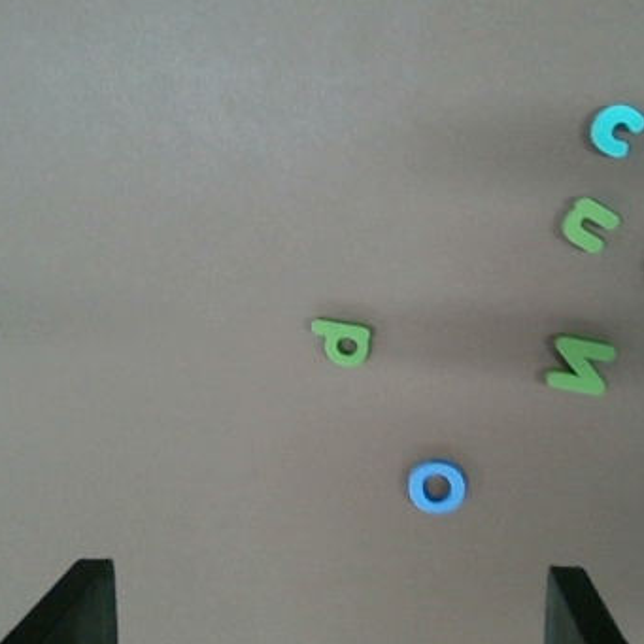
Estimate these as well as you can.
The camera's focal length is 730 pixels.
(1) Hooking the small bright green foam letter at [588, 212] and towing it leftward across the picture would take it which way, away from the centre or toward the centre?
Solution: toward the centre
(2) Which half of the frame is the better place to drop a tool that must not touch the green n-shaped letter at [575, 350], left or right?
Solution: left
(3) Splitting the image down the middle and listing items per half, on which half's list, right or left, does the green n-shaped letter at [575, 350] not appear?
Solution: left
